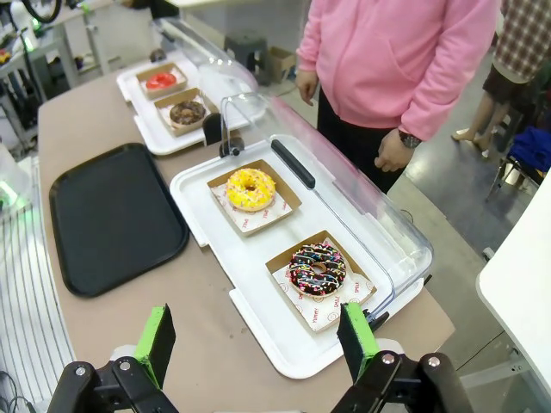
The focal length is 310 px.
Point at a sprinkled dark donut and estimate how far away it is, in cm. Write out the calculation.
Pixel: (322, 257)
Endpoints: (288, 269), (345, 269)
Size in the image = 345 - 288 = 57 px
Actual size ~ 9.3 cm
Distance from the camera = focal length * actual size / size in the image = 310 * 9.3 / 57 = 50.6 cm
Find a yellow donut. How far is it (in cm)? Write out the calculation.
Pixel: (251, 188)
Endpoints: (227, 190), (275, 190)
Size in the image = 275 - 227 = 48 px
Actual size ~ 9.0 cm
Distance from the camera = focal length * actual size / size in the image = 310 * 9.0 / 48 = 58.1 cm
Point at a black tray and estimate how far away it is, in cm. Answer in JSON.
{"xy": [119, 224], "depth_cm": 56.8}
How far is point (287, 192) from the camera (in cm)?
60.4
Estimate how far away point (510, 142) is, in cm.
218.9
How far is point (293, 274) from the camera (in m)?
0.49
